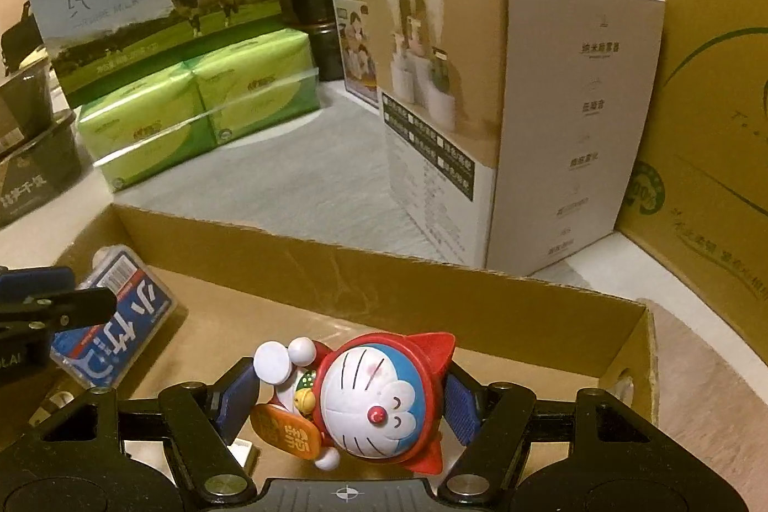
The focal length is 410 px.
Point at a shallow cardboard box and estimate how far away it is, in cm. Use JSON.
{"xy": [244, 286], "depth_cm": 26.3}
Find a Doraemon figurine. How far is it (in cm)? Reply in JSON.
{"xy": [367, 399], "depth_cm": 11.0}
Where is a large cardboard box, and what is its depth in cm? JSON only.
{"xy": [517, 67], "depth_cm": 14.6}
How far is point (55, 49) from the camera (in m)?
0.32
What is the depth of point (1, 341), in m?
0.11
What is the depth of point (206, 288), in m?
0.28
